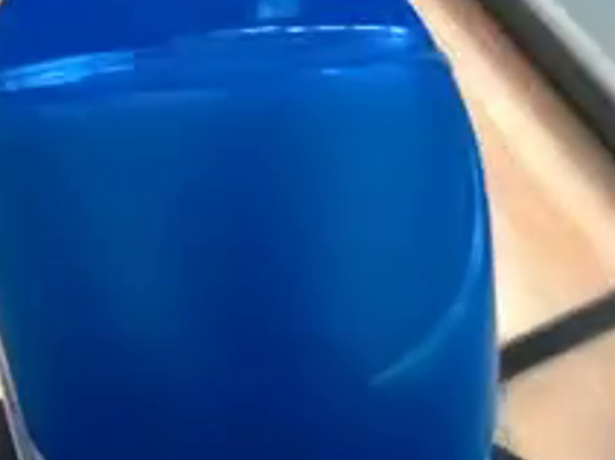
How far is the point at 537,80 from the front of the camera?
0.597 m

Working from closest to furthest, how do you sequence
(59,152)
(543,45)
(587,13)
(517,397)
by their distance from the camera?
1. (59,152)
2. (517,397)
3. (543,45)
4. (587,13)

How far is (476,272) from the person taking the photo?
0.250 feet

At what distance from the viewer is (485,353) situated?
3.06 inches

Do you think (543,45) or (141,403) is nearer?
(141,403)

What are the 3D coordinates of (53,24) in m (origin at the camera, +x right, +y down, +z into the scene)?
(-0.021, -0.017, 0.076)

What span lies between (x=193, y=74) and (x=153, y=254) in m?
0.014

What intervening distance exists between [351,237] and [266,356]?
11mm

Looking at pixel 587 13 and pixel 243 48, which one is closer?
pixel 243 48

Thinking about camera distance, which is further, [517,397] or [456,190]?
[517,397]

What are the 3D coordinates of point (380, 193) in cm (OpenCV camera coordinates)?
(0.5, -0.3, 7.1)

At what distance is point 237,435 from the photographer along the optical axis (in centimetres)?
6.9

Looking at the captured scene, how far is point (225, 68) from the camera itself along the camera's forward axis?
0.070 m

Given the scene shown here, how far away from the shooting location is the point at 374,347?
7.1 centimetres

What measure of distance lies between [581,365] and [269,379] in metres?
0.290

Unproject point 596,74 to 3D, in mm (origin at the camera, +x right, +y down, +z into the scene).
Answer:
(160, -89, 582)

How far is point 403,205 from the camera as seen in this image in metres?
0.072

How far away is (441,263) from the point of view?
0.241 ft

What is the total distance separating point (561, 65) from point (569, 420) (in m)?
0.307

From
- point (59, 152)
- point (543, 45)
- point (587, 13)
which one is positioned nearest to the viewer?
point (59, 152)

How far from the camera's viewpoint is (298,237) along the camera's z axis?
70mm
